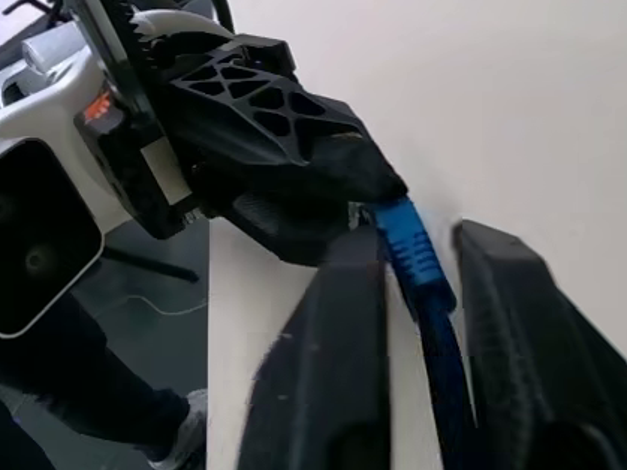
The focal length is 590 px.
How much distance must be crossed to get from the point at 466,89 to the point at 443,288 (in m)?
0.220

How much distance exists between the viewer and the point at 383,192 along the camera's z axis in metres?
0.117

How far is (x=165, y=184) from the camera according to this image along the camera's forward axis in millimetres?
173

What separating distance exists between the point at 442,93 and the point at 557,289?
9.63 inches

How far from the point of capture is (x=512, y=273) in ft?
0.245

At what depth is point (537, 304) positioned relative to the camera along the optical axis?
2.75 inches

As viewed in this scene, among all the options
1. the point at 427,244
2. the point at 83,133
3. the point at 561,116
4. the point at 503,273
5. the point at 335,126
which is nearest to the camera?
the point at 503,273

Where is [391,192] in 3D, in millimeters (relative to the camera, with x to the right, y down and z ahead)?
(16, -9, 117)

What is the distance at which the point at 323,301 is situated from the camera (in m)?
0.074

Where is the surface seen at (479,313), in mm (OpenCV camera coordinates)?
(21, 10, 72)

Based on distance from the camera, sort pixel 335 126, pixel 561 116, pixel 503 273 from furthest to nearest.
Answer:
1. pixel 561 116
2. pixel 335 126
3. pixel 503 273

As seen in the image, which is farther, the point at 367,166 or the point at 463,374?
the point at 367,166

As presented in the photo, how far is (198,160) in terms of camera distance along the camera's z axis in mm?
166

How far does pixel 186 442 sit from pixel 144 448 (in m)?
0.068

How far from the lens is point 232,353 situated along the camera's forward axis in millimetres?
263

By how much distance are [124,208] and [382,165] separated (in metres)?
0.100

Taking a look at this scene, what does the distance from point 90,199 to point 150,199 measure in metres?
0.021

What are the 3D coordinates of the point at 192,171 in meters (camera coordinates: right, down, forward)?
(-0.035, -0.018, 0.172)

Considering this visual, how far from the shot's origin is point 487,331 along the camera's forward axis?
70 millimetres

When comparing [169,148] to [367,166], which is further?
[169,148]

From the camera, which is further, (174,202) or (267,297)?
(267,297)

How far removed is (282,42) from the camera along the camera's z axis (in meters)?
0.193

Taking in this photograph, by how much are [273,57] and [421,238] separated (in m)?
0.109
